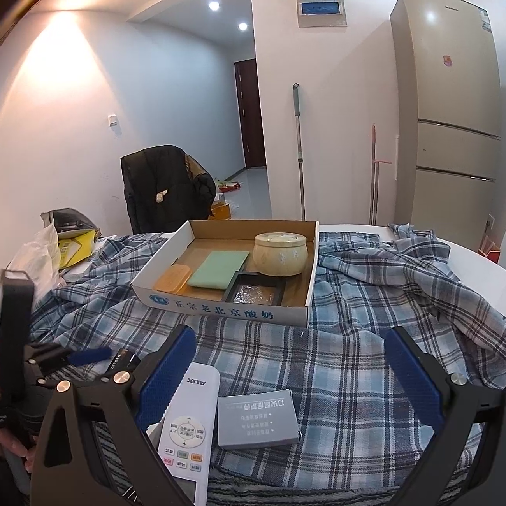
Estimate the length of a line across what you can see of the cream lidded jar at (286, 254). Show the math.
True size ≈ 7.3 cm
Edges: (251, 253), (308, 255)
Size in the image = sqrt((308 - 251)^2 + (255 - 253)^2) = 57 px
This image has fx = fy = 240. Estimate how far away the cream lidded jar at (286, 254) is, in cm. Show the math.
Distance from the camera = focal length * true size / size in the image = 240 * 7.3 / 57 = 30.7 cm
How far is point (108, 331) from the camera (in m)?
0.259
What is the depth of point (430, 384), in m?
0.062
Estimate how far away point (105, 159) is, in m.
1.398
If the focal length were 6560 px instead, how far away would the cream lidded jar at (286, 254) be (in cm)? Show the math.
Distance from the camera = focal length * true size / size in the image = 6560 * 7.3 / 57 = 840.1 cm
